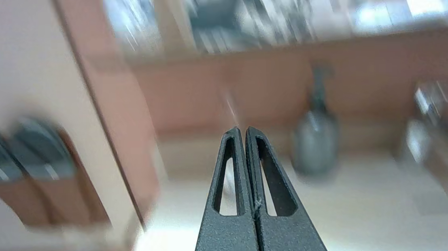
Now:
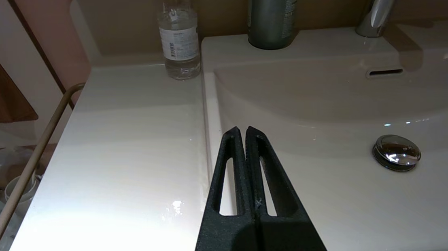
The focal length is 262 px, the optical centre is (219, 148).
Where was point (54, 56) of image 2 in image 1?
[131, 176]
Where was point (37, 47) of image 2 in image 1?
[120, 170]
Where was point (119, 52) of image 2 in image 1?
[183, 173]
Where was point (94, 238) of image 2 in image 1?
out of view
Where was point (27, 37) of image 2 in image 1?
[114, 165]
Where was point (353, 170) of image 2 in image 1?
out of view
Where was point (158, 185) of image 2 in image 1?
out of view
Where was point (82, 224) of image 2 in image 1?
out of view
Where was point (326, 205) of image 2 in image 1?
out of view
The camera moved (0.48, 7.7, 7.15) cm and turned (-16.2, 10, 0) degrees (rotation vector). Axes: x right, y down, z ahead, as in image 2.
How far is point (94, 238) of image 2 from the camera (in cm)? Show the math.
Match in image 1: out of view, so can't triangulate
Estimated depth ≈ 27.6 cm
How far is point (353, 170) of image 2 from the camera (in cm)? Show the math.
Match in image 1: out of view, so can't triangulate
Estimated depth ≈ 41.1 cm
